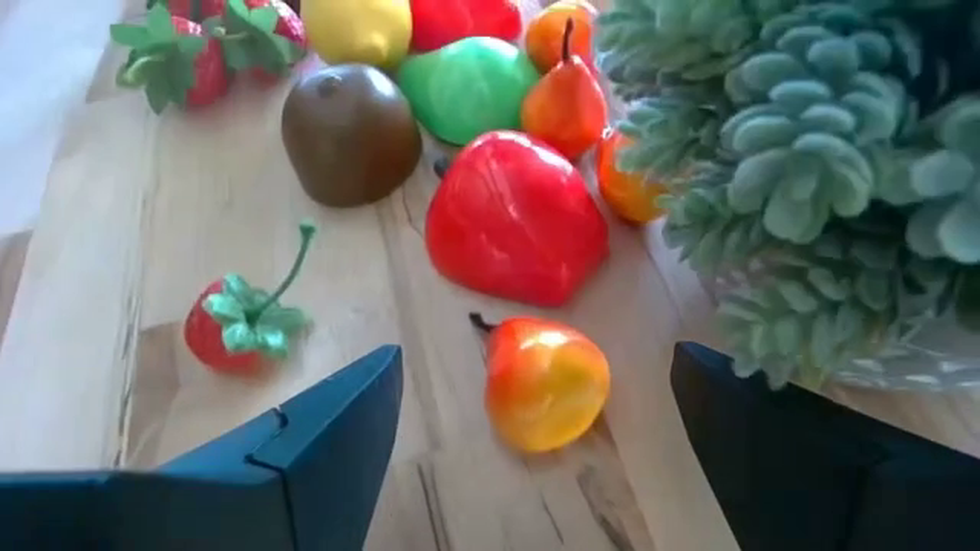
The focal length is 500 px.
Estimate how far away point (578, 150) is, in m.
0.173
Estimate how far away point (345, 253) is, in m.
0.169
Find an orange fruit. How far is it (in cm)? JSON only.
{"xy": [545, 384], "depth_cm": 11.4}
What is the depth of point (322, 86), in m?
0.165
